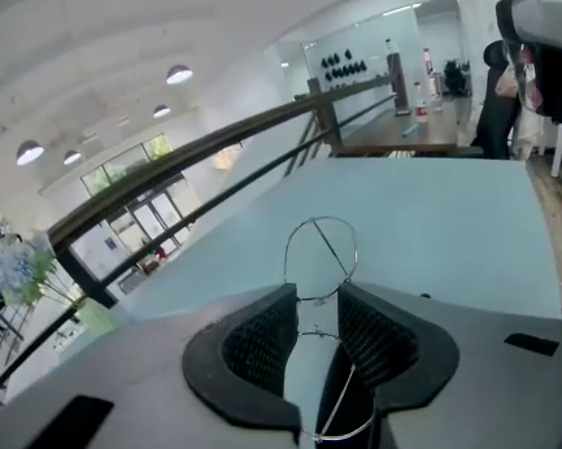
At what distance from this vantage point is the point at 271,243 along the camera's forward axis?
500 mm

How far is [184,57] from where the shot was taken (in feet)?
13.16

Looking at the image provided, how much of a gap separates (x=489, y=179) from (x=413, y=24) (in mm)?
4432

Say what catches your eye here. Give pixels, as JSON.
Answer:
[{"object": "thin wire-framed glasses", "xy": [323, 247]}]

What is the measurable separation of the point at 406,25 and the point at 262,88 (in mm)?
3342

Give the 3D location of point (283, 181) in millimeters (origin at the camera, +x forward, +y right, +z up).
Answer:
(801, 9, 179)

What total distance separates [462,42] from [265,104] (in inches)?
232.54

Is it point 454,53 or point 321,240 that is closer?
point 321,240

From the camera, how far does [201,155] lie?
26.97 inches

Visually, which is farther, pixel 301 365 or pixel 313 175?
pixel 313 175

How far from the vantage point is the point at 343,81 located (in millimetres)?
3751

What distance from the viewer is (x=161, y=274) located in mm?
577

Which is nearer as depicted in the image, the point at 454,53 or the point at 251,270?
the point at 251,270

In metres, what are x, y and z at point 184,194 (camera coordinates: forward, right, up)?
(7.505, -3.823, 1.102)

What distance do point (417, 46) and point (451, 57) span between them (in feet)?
8.70

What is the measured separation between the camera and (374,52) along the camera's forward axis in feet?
9.39

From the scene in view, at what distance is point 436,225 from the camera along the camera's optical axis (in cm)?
31.6

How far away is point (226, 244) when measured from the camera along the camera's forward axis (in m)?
0.58
